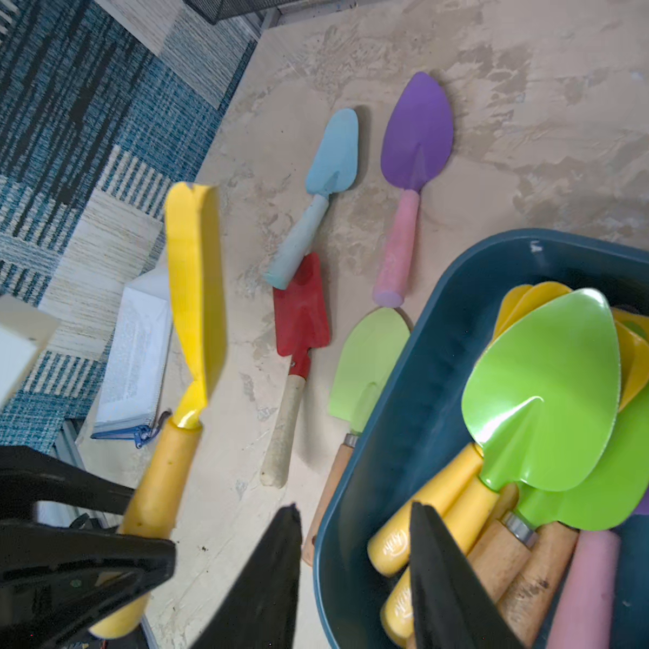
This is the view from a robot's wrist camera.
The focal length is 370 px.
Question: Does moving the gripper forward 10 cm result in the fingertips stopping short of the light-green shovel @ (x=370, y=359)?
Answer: yes

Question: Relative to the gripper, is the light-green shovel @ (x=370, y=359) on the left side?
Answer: no

